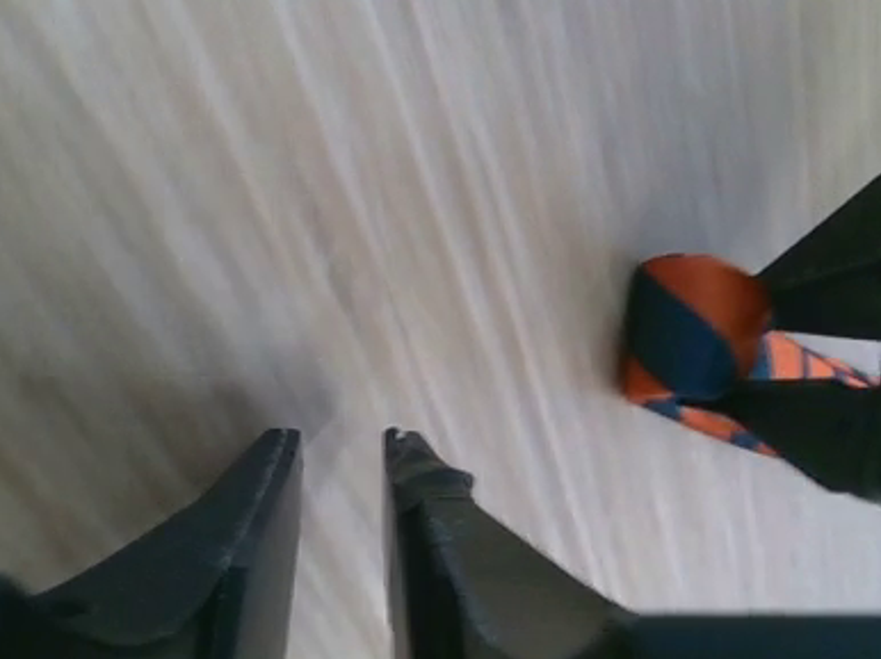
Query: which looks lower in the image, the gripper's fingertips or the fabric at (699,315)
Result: the gripper's fingertips
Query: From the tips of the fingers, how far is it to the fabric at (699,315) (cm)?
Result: 10.6
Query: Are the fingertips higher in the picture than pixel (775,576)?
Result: yes
